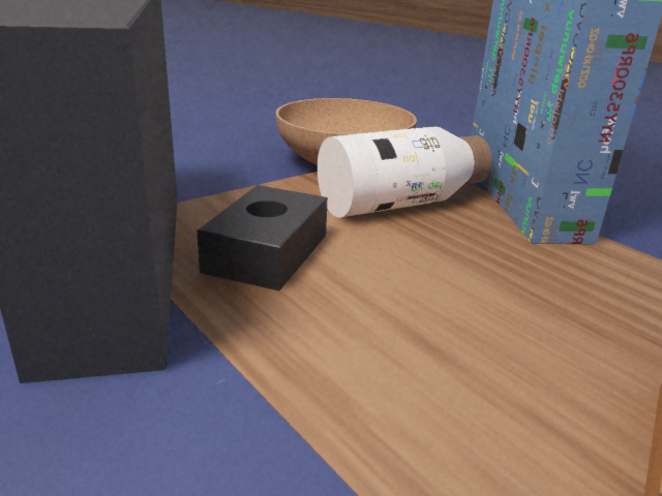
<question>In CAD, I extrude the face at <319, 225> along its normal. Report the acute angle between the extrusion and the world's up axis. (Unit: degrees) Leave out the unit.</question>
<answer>90</answer>
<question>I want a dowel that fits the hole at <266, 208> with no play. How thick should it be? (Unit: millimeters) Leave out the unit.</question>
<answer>21</answer>
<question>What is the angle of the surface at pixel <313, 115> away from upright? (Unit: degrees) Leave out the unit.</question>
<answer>22</answer>
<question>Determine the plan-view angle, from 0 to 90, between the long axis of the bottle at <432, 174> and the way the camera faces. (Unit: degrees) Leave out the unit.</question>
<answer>63</answer>
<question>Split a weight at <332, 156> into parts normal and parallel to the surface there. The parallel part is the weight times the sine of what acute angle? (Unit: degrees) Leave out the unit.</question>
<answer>90</answer>
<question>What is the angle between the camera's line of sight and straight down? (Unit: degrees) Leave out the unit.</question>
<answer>63</answer>
